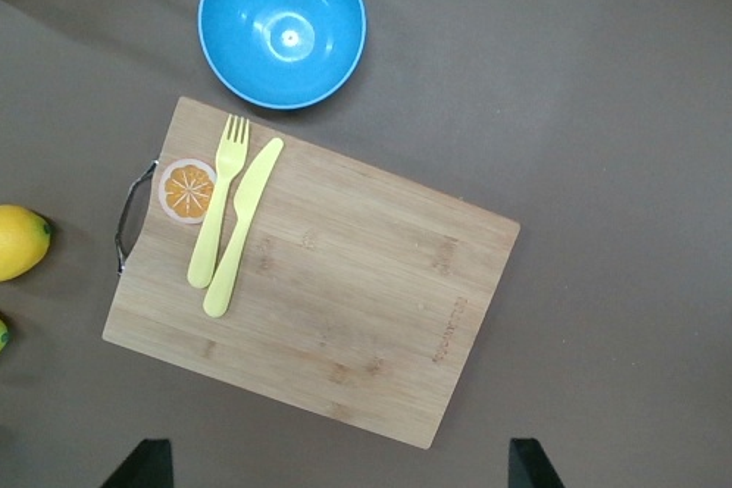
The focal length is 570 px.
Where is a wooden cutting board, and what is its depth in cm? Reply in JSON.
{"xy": [329, 297], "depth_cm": 53.2}
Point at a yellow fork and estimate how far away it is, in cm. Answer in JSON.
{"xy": [218, 206], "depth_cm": 51.2}
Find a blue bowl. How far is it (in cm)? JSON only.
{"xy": [284, 22], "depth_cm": 50.0}
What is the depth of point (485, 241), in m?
0.531
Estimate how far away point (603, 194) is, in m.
0.543
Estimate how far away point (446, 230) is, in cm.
52.8
